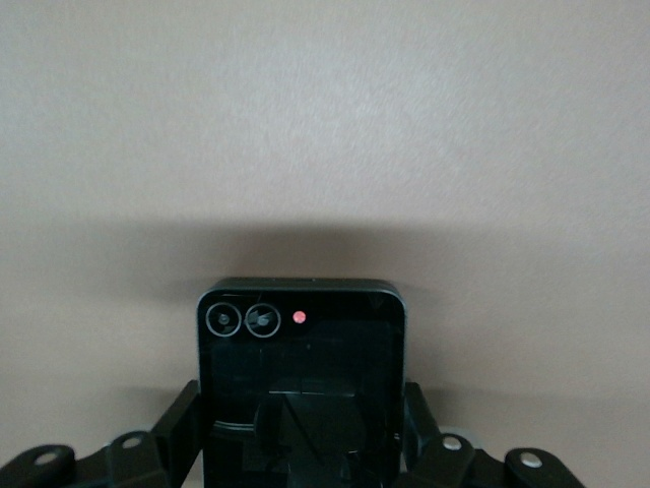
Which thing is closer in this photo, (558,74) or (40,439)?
(558,74)

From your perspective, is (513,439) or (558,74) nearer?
(558,74)

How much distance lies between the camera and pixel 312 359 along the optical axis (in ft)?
0.417

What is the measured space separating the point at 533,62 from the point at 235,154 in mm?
108

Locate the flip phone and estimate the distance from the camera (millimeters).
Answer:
(300, 381), 128 millimeters

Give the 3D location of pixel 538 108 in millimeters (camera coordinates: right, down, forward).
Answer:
(73, -49, 136)

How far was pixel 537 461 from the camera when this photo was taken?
0.322 ft

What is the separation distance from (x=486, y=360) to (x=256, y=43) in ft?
0.465

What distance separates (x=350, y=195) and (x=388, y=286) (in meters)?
0.035

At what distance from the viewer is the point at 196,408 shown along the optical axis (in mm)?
139

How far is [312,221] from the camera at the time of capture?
5.59 inches

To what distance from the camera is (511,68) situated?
134 mm

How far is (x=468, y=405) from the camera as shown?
0.152 m

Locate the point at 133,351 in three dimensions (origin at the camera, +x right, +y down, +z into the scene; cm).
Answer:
(-7.4, 3.9, 15.0)

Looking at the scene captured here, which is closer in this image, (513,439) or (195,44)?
(195,44)

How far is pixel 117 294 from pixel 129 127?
61 millimetres

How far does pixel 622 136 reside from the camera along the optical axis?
137 millimetres

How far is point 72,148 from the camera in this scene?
139mm
